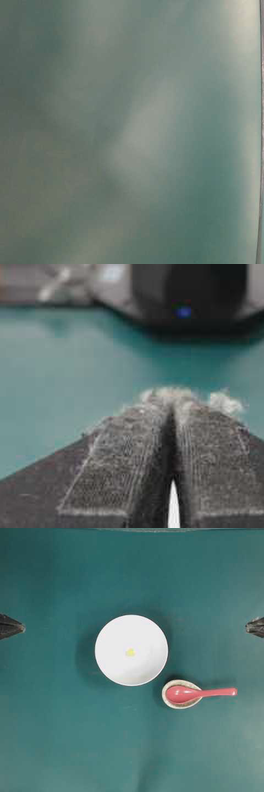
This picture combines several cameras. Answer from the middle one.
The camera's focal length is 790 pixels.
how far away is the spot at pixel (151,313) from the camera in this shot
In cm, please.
78.5

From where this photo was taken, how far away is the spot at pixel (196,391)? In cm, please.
69.7

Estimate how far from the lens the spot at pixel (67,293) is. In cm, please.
84.7

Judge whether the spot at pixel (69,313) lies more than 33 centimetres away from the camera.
yes

